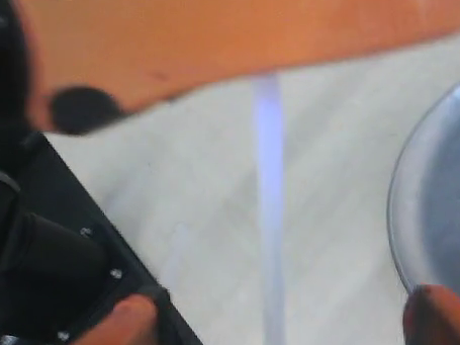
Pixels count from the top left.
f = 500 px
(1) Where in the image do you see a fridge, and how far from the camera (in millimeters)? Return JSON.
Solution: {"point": null, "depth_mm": null}
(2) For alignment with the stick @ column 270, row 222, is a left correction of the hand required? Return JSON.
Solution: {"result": true}
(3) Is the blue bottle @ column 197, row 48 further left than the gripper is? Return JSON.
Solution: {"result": null}
